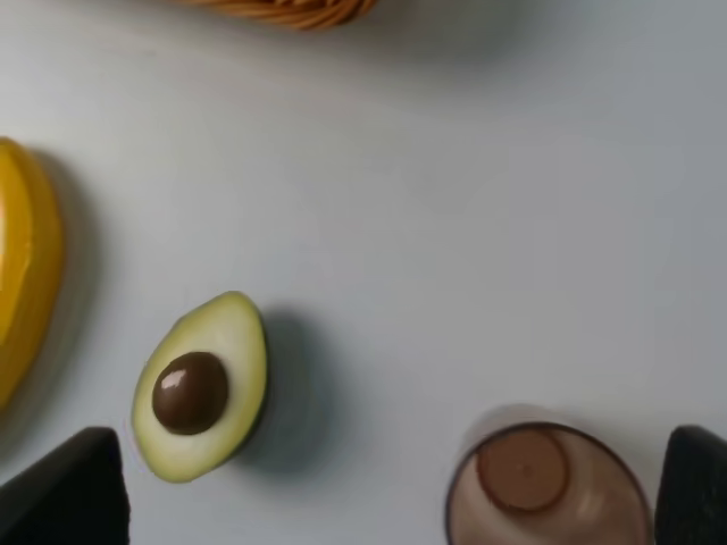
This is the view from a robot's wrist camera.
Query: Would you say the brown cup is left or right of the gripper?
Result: Right.
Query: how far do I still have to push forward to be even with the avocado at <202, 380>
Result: 6.4 inches.
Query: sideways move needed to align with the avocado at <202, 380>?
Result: Left 2.9 inches.
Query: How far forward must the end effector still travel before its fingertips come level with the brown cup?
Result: 3.6 inches.
